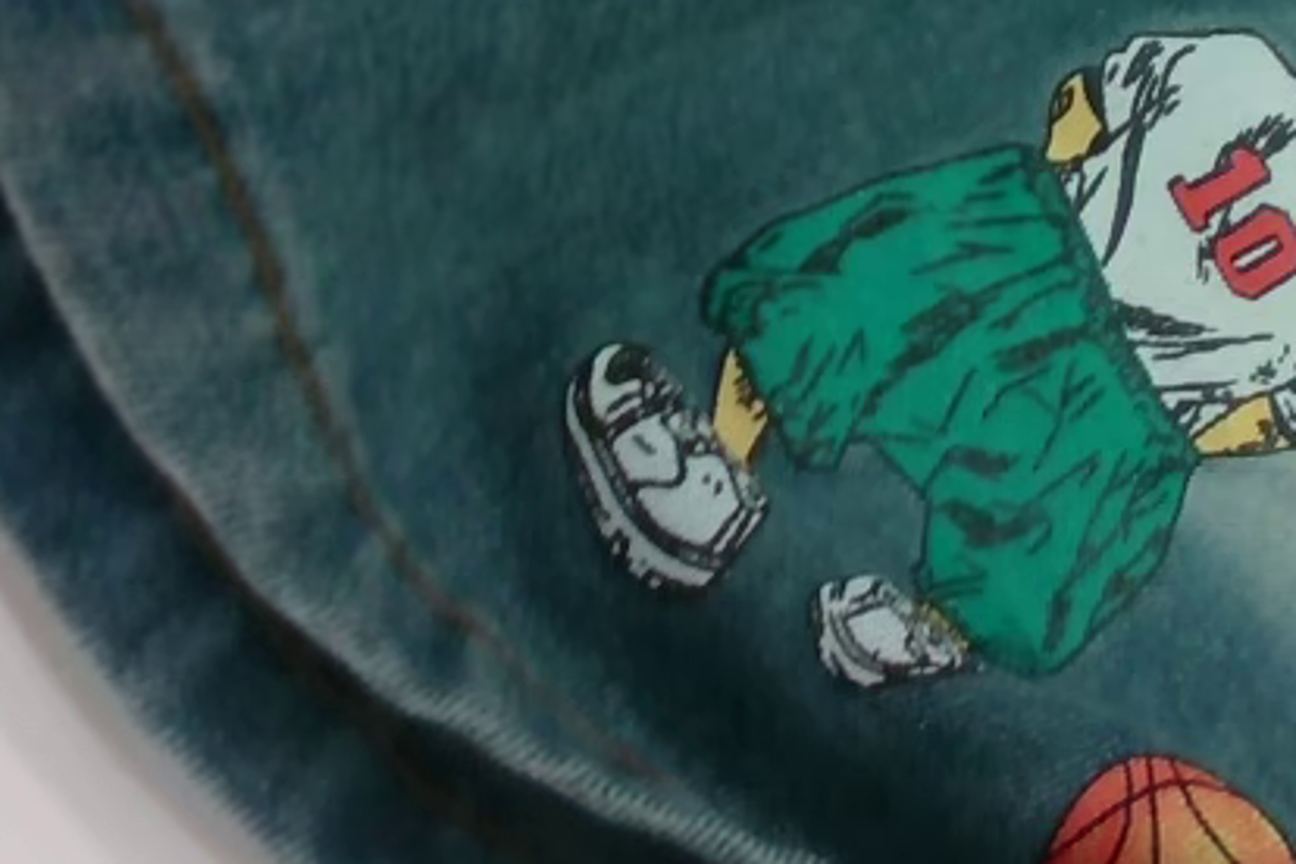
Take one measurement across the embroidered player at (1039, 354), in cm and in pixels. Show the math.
Physical size ≈ 5.5 cm
Edges: (904, 172), (1170, 532)
Size in pixels = √((1170 - 904)² + (532 - 172)²) = 448 px
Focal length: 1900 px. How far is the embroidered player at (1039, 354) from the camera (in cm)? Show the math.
Depth = focal length × physical size / size in pixels = 1900 × 5.5 / 448 = 23.3 cm
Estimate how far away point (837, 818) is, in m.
0.192
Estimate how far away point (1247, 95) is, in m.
0.268
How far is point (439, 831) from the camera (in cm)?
16.5
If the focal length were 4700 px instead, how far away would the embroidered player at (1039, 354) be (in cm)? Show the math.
Depth = focal length × physical size / size in pixels = 4700 × 5.5 / 448 = 57.7 cm
